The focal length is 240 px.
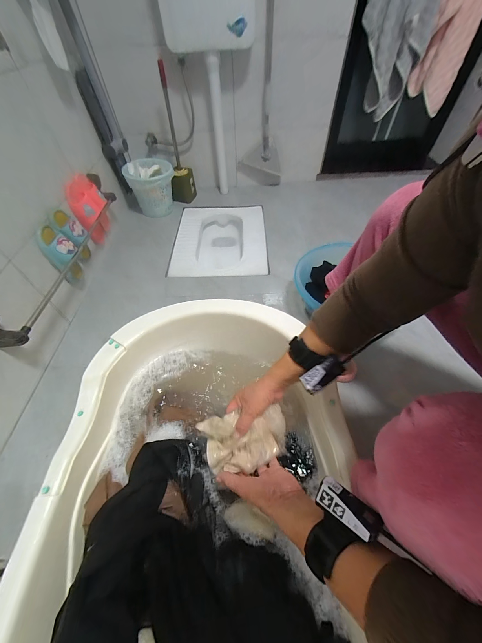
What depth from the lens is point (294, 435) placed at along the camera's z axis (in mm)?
495

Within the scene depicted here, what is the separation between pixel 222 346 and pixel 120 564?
0.433 metres

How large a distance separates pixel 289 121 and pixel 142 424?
154.6cm

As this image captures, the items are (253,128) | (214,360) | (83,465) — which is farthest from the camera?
(253,128)

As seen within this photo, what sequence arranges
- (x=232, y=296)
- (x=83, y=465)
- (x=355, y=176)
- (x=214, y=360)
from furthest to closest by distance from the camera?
1. (x=355, y=176)
2. (x=232, y=296)
3. (x=214, y=360)
4. (x=83, y=465)

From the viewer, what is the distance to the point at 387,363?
718 millimetres

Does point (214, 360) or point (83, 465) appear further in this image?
point (214, 360)

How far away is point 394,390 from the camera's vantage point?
2.234 ft

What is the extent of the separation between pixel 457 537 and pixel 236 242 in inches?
53.39

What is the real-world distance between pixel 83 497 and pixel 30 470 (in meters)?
0.276

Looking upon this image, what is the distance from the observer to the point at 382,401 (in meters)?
0.666

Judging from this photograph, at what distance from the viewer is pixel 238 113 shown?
1.145 m

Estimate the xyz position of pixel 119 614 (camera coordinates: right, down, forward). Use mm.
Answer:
(-160, 385, 319)

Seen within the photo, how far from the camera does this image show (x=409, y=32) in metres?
1.044

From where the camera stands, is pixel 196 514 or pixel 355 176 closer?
pixel 196 514

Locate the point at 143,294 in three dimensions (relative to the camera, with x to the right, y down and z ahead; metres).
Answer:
(-0.379, -0.105, 0.945)

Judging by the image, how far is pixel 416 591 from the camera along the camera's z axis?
0.219 m

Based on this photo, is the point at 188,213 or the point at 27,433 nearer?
the point at 27,433

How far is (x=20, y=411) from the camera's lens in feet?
2.153

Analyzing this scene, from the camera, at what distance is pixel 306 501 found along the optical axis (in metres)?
0.335

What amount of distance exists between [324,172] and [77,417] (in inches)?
66.29

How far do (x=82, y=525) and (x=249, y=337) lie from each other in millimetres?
470

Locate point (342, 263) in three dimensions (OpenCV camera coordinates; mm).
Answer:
(224, -128, 538)
